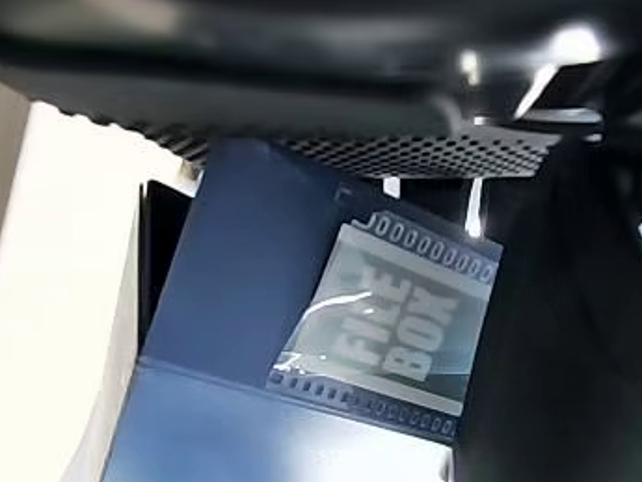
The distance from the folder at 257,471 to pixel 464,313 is 42 millimeters.
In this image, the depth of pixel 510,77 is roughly 51 millimeters.
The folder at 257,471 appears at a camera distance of 88 millimeters.
